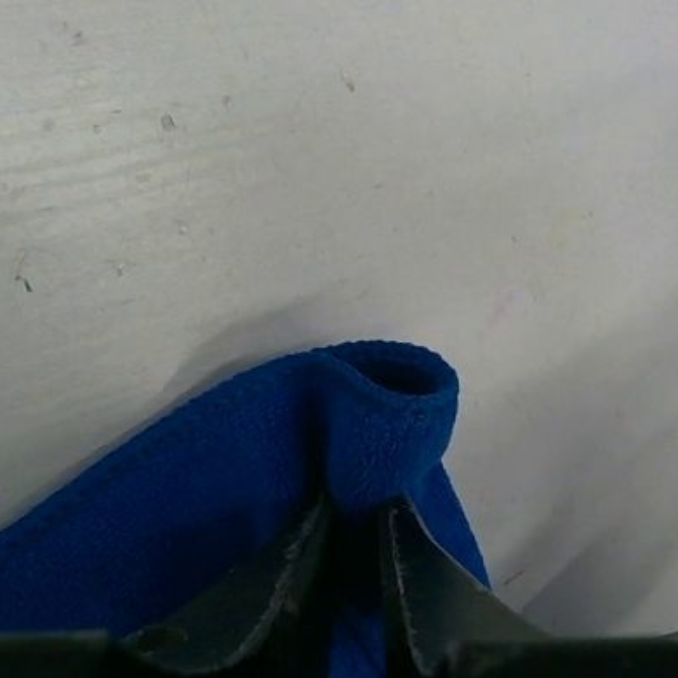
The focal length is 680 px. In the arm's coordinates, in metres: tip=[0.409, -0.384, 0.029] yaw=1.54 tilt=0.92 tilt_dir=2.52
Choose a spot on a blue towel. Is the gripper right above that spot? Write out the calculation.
Blue towel: at (348, 418)
Where the gripper would land: (359, 493)
Error right in the picture: about -0.010 m
Error up in the picture: about 0.019 m
Picture right, in the arm's axes = (cos(yaw), sin(yaw)) = (cos(1.54), sin(1.54)) = (0.031, 1.000)
Picture up, in the arm's axes = (-sin(yaw), cos(yaw)) = (-1.000, 0.031)
Move = error right * picture right + error up * picture up = -0.010 * (0.031, 1.000) + 0.019 * (-1.000, 0.031) = (-0.019, -0.009) m
Target = tip + move = (0.409, -0.384) + (-0.019, -0.009) = (0.390, -0.393) m
Length of the move = sqrt((-0.019)^2 + (-0.009)^2) = 0.021 m
Lined up (within 0.02 m)? 0.021 >= 0.02, so no
